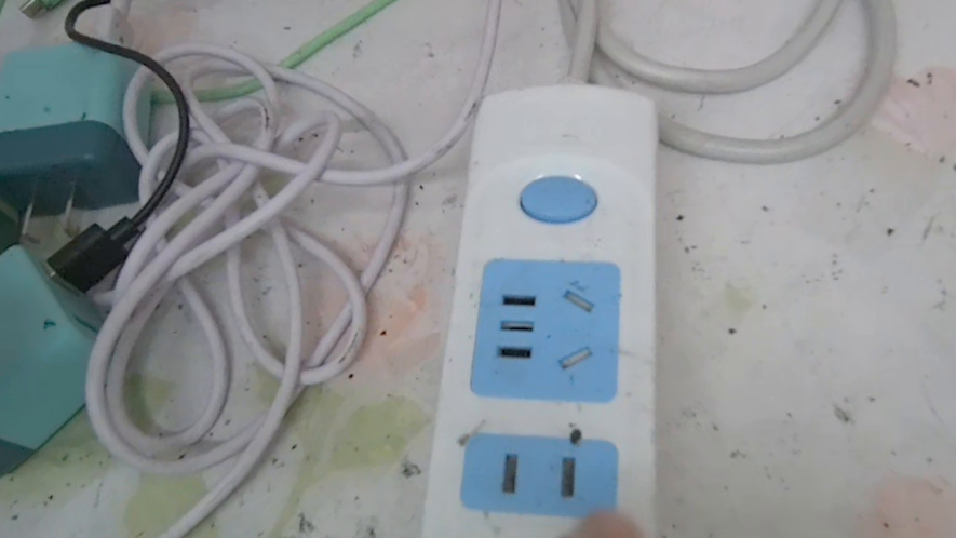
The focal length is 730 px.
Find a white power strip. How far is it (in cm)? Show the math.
Position in the image: (539, 458)
Edge pixels: (443, 373), (654, 400)
Span in pixels = √((654 − 443)² + (400 − 373)²) = 213 px
Actual span ≈ 4.9 cm
Depth = focal length × actual span ÷ span in pixels = 730 × 4.9 ÷ 213 = 16.8 cm
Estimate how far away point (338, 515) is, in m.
0.189
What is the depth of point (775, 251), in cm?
20.8
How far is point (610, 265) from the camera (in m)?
0.179
